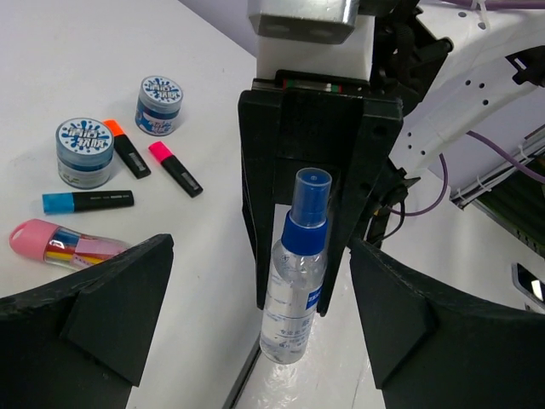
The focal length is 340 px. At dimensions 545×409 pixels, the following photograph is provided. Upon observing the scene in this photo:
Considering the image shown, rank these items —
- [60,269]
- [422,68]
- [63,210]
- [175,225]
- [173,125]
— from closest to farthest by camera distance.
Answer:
[422,68] < [60,269] < [63,210] < [175,225] < [173,125]

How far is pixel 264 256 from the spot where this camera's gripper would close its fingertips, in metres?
0.045

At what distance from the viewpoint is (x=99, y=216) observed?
0.434m

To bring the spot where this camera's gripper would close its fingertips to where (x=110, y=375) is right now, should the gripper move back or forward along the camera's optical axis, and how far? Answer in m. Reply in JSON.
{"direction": "back", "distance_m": 0.053}

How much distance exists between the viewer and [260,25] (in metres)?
0.132

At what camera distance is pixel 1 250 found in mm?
365

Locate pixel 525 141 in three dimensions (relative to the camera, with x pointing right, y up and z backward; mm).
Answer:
(541, 142, -706)

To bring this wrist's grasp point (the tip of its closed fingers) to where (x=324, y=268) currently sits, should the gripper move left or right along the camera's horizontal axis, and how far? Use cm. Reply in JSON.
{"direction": "right", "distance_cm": 3.5}

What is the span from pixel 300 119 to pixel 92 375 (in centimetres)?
14.4

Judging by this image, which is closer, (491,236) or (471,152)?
(471,152)

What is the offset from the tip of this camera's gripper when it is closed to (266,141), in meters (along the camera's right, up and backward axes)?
(0.003, 0.050, -0.023)

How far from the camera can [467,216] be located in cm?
84.4

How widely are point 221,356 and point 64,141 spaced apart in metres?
0.319

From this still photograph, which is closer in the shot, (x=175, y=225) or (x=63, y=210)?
(x=63, y=210)

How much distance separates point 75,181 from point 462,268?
74.7 cm

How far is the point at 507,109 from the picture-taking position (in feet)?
2.295

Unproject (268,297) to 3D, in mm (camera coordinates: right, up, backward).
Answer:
(-2, -52, -193)

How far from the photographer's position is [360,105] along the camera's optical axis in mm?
169

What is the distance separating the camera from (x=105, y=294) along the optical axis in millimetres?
92

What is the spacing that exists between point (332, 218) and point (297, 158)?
42 millimetres

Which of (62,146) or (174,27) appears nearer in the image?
(62,146)

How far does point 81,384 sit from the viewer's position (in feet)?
0.269

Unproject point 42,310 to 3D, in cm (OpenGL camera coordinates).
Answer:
(-4.7, -2.1, -6.8)

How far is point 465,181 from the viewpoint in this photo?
843 mm

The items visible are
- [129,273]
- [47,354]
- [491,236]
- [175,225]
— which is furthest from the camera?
[491,236]

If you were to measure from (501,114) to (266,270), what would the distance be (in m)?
0.753

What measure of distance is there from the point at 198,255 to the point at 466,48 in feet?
1.255
